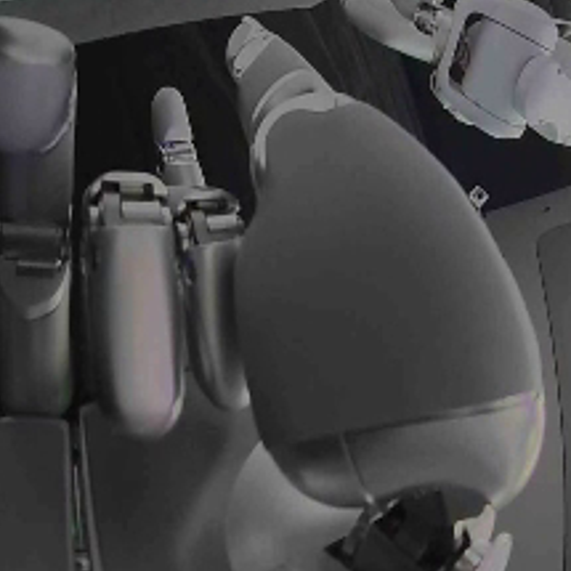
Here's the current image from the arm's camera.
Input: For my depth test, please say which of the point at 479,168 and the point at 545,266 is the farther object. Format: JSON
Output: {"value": "point at 479,168"}
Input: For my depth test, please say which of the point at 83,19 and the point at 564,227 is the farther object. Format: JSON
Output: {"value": "point at 564,227"}
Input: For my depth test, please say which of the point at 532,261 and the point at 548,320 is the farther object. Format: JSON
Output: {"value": "point at 532,261"}
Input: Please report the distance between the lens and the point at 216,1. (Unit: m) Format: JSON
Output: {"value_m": 0.41}
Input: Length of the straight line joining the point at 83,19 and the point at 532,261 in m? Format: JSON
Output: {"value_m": 2.57}
